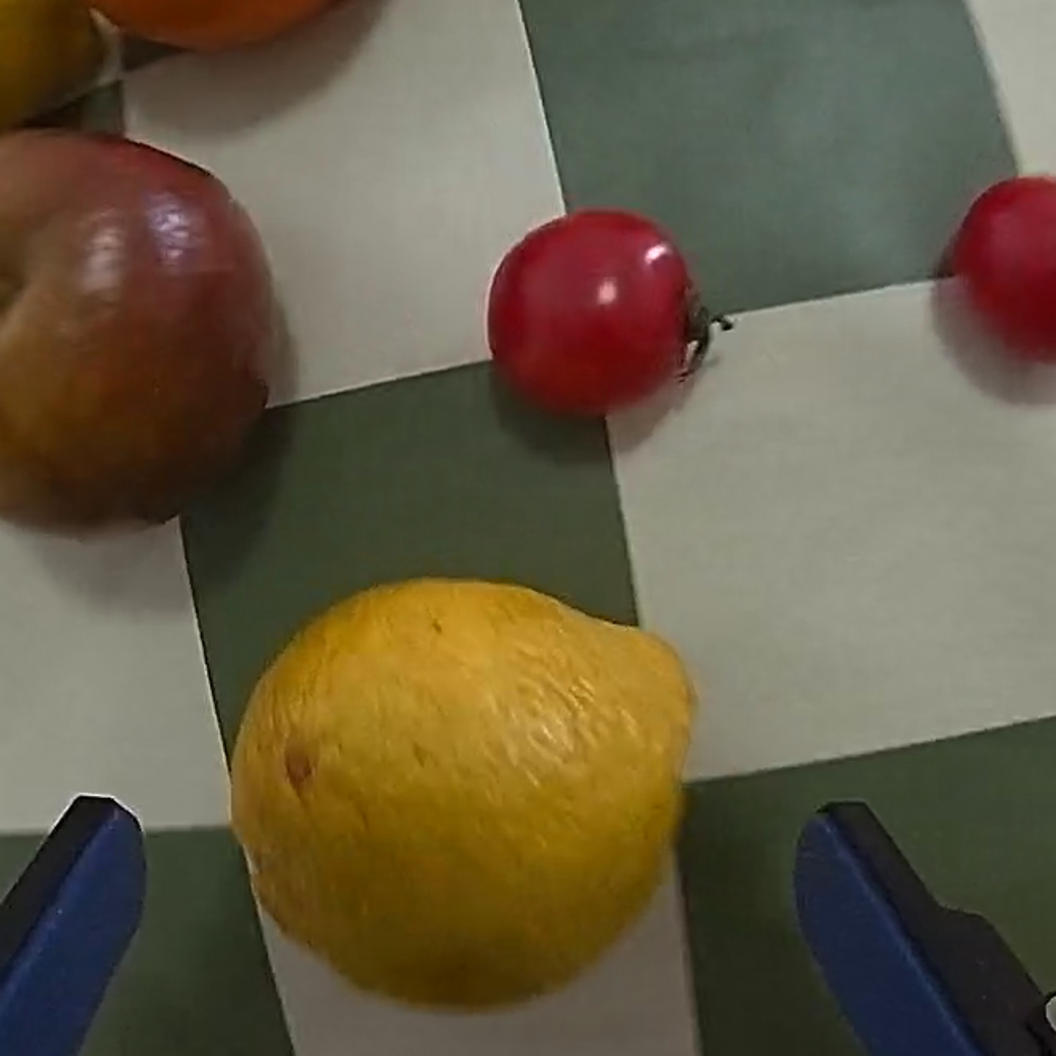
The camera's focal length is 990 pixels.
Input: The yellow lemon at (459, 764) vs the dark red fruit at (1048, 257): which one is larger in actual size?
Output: yellow lemon
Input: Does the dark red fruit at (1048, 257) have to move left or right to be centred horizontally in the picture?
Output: left
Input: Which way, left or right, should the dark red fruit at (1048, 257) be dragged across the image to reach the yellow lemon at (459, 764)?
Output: left
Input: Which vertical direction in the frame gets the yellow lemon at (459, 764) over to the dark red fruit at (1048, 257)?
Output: up
